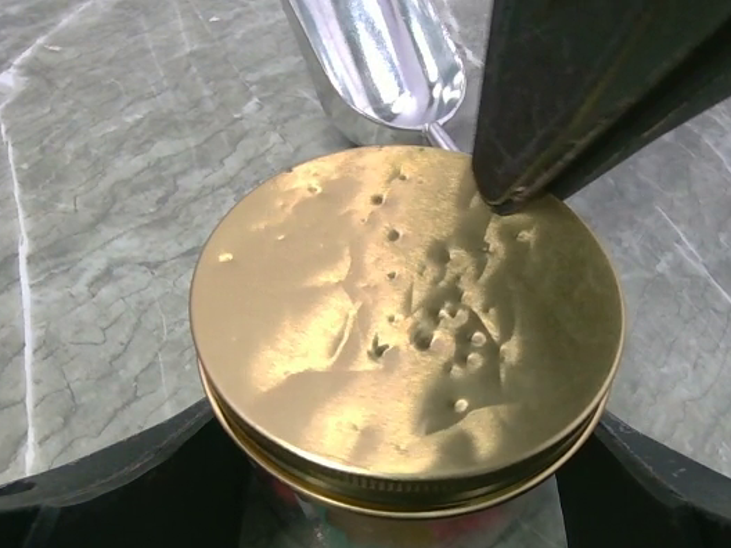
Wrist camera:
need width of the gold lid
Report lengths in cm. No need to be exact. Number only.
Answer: 8
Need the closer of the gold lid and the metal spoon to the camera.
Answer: gold lid
